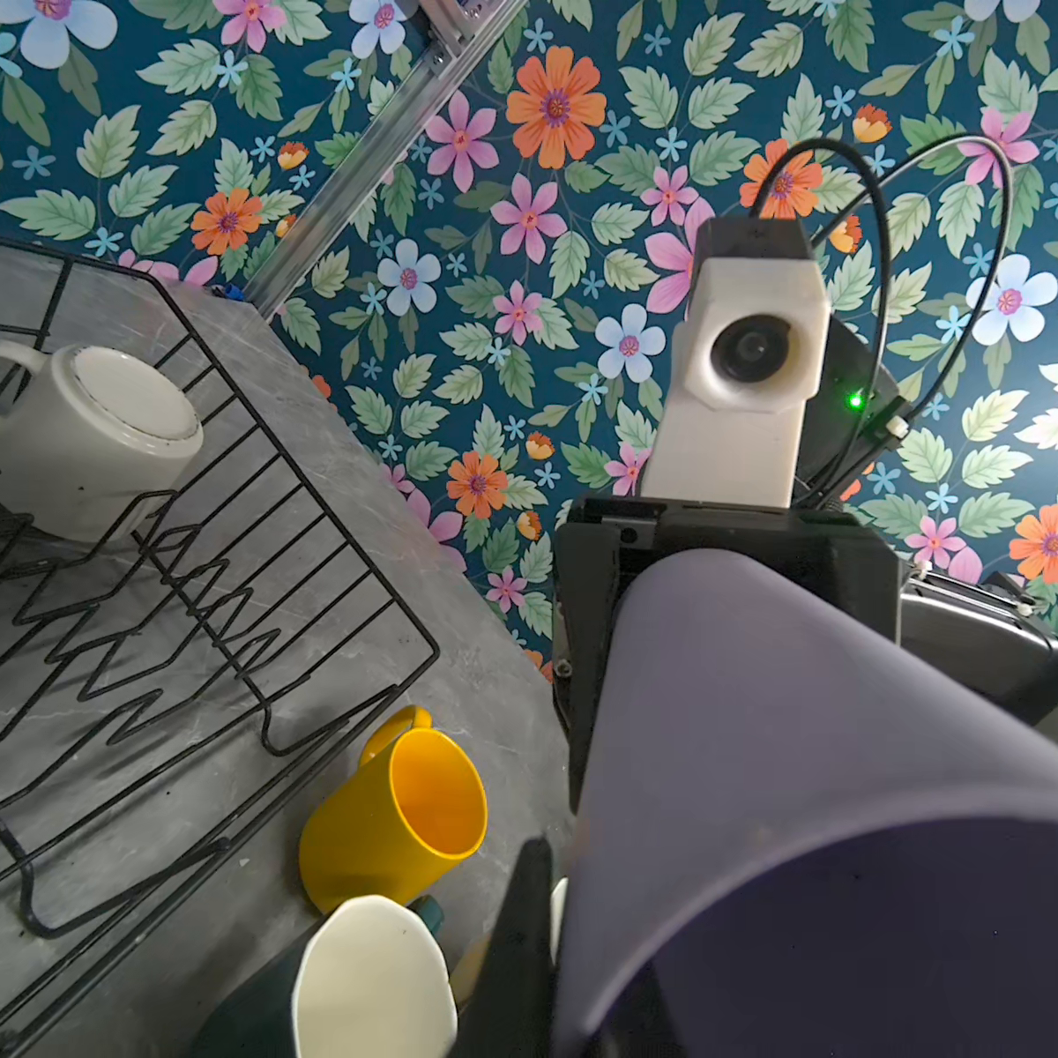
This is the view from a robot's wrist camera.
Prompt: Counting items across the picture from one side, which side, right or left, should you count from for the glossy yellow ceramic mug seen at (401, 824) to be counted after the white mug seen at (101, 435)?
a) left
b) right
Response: a)

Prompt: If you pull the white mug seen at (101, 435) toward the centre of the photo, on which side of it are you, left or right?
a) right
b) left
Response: a)

